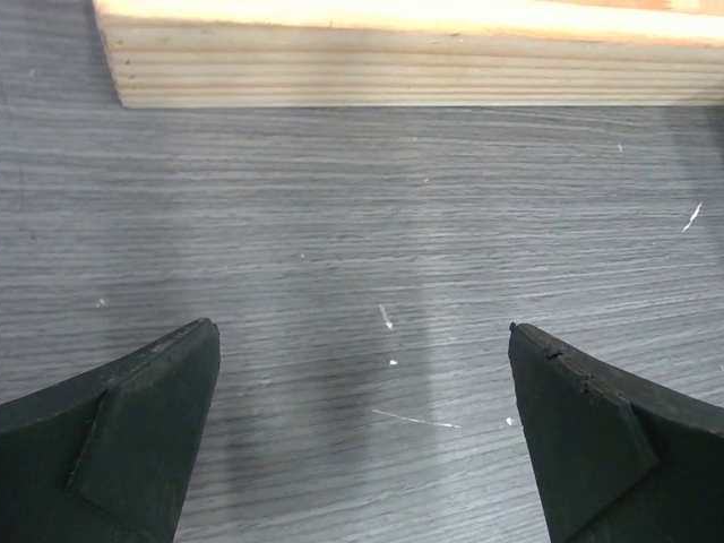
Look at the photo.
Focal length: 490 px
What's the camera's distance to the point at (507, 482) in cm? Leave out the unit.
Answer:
19.2
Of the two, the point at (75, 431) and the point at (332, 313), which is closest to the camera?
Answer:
point at (75, 431)
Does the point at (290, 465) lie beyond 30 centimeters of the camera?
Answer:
No.
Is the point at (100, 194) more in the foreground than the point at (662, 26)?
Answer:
Yes.
